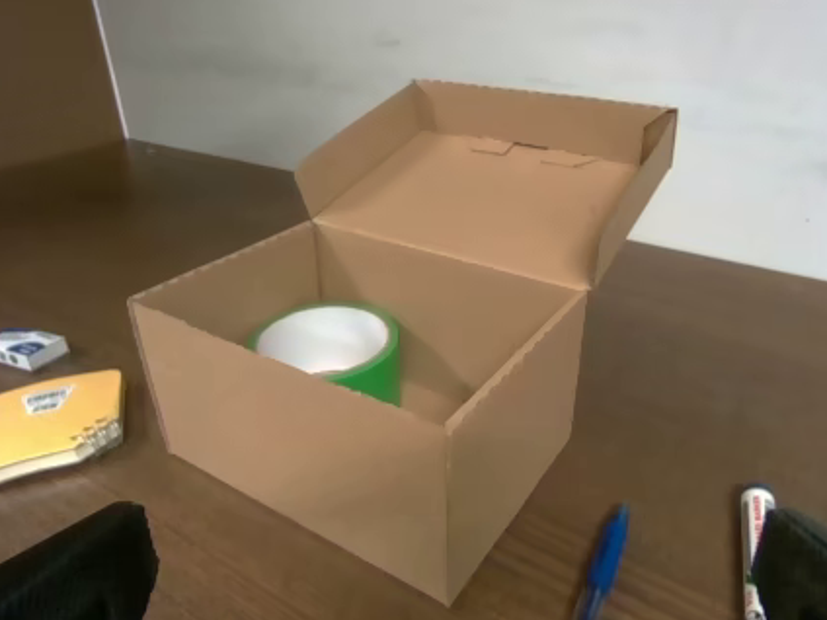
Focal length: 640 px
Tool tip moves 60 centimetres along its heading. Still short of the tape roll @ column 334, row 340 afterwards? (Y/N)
N

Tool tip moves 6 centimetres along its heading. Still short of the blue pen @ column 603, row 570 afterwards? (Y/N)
Y

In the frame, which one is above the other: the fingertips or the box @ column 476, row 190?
In the frame, the box @ column 476, row 190 is above the fingertips.

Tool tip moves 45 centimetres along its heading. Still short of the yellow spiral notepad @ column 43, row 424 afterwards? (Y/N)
N

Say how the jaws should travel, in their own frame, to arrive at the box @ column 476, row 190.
Using the gripper's own axes, the move from the fingertips to the box @ column 476, row 190 is 1.1 centimetres right, 3.5 centimetres down and 34.0 centimetres forward.

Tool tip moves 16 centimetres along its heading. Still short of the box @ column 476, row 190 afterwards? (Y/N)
Y

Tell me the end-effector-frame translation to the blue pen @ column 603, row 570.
Measured from the fingertips in the gripper frame, the blue pen @ column 603, row 570 lies 6.6 centimetres right, 16.0 centimetres down and 14.0 centimetres forward.

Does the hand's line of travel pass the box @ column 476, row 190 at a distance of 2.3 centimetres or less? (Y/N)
N

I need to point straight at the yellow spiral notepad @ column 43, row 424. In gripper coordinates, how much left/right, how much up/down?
The gripper should go 24.1 centimetres left and 14.4 centimetres down.

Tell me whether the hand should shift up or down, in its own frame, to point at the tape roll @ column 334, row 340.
In the gripper frame, the vertical direction toward the tape roll @ column 334, row 340 is down.

